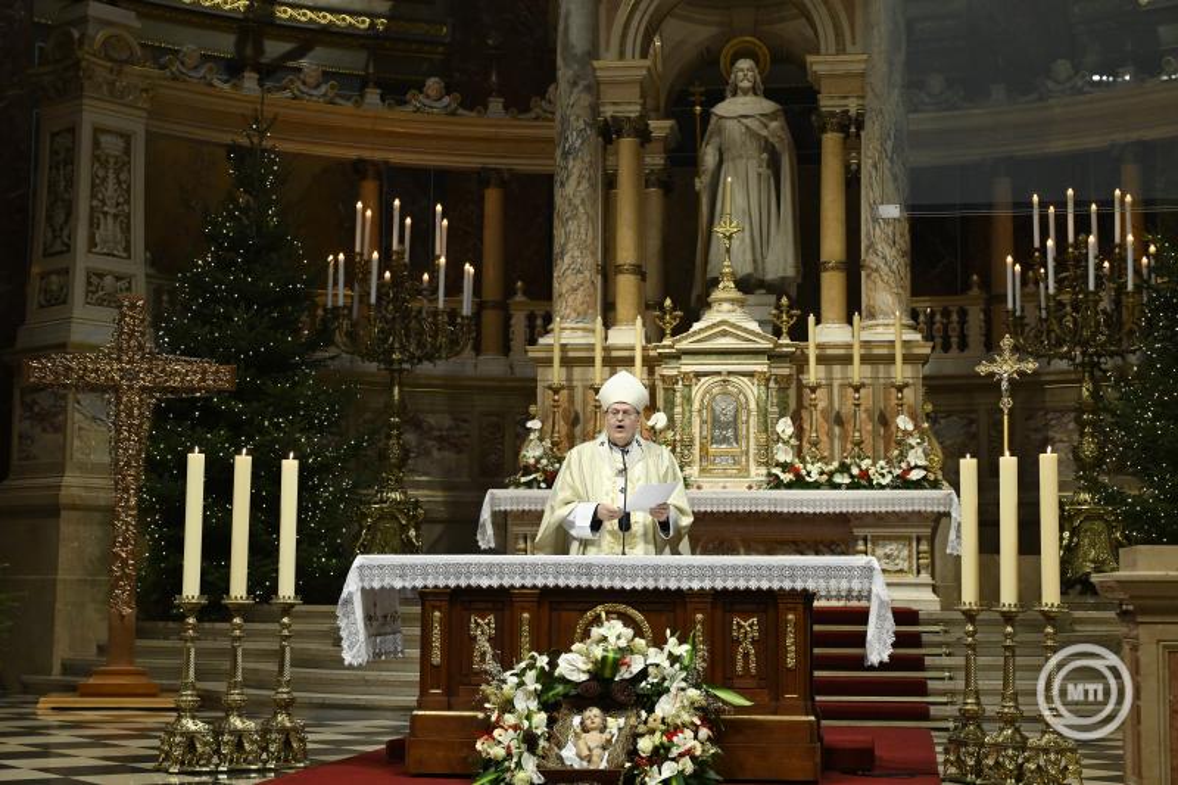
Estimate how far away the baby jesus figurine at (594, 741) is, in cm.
657.0
